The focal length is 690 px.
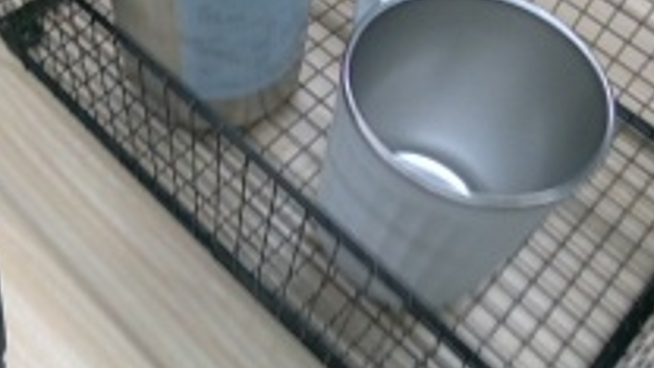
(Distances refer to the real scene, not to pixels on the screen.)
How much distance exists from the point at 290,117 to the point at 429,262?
0.13 metres

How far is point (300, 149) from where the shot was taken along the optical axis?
329 millimetres

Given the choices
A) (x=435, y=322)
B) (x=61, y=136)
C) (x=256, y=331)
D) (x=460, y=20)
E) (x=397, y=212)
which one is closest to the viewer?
(x=435, y=322)

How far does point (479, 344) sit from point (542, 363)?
0.03 metres

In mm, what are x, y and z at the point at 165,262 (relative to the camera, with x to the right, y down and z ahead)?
(-71, 34, 293)

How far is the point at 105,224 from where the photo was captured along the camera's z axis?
298 mm

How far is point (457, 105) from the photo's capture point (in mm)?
292

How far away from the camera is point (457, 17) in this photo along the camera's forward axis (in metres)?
0.26

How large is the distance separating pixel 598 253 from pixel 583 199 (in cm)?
2.7

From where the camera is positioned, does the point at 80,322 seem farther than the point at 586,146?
Yes

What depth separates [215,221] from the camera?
0.30m

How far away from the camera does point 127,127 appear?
321mm

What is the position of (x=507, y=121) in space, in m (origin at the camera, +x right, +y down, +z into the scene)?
(0.072, -0.025, 0.281)

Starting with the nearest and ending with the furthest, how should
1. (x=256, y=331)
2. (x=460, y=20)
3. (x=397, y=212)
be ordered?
1. (x=397, y=212)
2. (x=460, y=20)
3. (x=256, y=331)

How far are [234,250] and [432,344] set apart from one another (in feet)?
0.30

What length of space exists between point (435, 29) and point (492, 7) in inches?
0.88

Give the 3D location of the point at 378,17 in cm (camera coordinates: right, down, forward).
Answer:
(1.7, -5.7, 23.3)

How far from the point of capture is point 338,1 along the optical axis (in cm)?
38.1

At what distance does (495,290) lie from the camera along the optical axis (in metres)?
0.31

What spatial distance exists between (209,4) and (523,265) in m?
0.18

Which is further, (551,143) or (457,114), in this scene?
(457,114)

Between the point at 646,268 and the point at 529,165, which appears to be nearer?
the point at 529,165

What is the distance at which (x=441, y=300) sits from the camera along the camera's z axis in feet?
0.89
